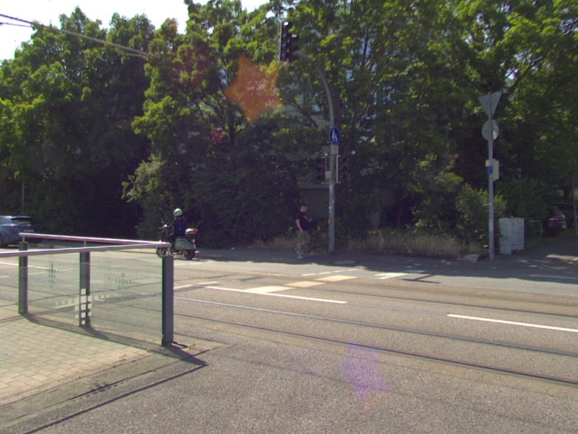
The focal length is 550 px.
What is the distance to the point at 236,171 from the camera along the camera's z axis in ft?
67.1

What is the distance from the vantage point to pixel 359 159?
64.8 feet

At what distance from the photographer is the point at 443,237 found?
1770 centimetres

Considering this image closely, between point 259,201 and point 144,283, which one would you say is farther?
point 259,201

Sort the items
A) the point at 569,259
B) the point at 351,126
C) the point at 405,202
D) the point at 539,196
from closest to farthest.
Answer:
the point at 569,259, the point at 351,126, the point at 539,196, the point at 405,202

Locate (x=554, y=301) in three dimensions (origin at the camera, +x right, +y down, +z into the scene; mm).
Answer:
(3699, 1146, 8074)

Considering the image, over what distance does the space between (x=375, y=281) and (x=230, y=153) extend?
11785mm

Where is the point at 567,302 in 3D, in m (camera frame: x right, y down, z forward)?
(3.87, 1.16, 8.03)

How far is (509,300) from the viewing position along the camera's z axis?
8.15 meters

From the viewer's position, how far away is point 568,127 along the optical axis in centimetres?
2094

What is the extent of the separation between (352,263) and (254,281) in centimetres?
633

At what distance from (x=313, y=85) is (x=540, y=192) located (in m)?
10.4

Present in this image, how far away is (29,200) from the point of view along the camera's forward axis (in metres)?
30.3

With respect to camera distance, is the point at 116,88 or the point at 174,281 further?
the point at 116,88

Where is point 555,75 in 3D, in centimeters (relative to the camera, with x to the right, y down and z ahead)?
(1029, -536, 2211)

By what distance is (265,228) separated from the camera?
880 inches

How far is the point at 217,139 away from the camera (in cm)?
2792

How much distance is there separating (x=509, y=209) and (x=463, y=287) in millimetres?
11797

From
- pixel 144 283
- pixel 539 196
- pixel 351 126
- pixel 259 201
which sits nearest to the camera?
pixel 144 283

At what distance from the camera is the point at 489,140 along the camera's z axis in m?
23.2

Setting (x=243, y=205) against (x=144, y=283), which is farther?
(x=243, y=205)

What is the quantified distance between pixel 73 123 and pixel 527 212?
2496cm

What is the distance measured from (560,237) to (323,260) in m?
13.6
